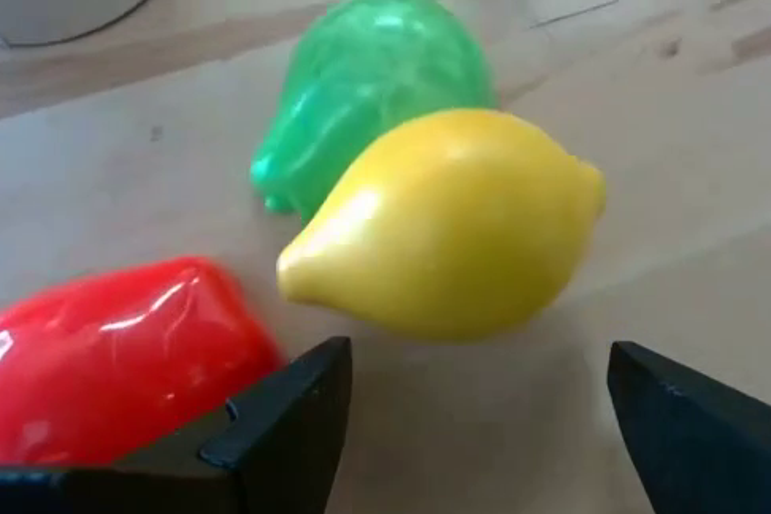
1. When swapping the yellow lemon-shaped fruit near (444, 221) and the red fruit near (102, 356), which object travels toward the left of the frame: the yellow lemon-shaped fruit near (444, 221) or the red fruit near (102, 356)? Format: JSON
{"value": "the yellow lemon-shaped fruit"}
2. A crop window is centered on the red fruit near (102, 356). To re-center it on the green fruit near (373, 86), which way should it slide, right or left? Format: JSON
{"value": "right"}
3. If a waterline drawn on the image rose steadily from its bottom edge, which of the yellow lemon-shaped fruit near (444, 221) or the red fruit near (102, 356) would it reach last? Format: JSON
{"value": "the yellow lemon-shaped fruit"}
